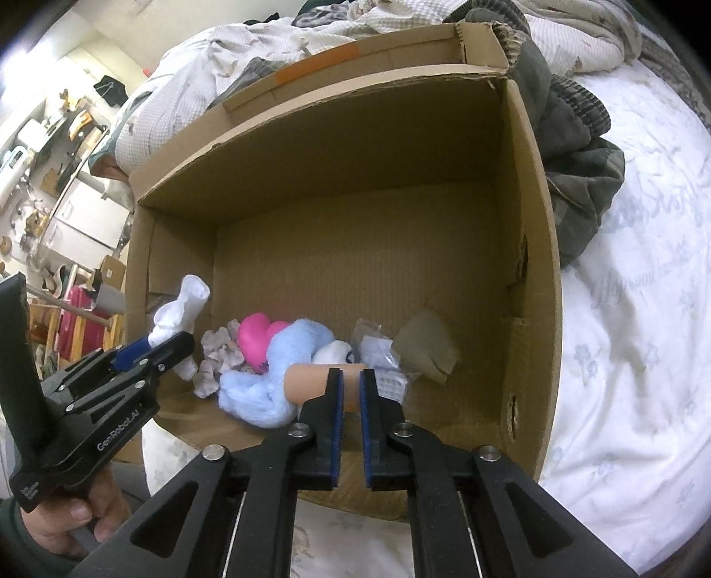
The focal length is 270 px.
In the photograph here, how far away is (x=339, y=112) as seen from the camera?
0.350 ft

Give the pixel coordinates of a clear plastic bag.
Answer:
[378, 351]

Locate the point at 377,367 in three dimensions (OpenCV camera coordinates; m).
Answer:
(0.016, 0.042, 0.187)

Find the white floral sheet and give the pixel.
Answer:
(622,311)

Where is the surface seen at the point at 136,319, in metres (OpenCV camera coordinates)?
(-0.188, 0.009, 0.182)

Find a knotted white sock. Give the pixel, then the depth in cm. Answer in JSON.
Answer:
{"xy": [180, 311], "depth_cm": 16.4}

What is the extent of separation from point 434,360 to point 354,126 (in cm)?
14.0

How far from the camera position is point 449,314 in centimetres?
17.5

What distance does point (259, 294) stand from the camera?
0.784 ft

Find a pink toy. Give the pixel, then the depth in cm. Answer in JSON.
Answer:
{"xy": [256, 340], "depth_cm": 18.7}

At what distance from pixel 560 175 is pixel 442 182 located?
8.8 centimetres

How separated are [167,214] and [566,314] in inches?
13.91

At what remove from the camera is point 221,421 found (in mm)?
175

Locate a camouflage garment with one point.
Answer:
[573, 155]

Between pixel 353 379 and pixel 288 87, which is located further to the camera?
pixel 288 87

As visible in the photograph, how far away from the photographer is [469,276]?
6.70 inches

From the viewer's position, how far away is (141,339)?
0.17 metres

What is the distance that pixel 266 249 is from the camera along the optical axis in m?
0.24

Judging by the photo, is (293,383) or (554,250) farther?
(293,383)

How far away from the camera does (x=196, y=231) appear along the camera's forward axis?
242 millimetres

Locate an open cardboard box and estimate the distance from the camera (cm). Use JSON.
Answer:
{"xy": [529, 275], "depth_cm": 9.9}

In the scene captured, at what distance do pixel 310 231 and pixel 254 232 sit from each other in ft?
0.22

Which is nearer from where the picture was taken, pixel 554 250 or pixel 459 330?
pixel 554 250
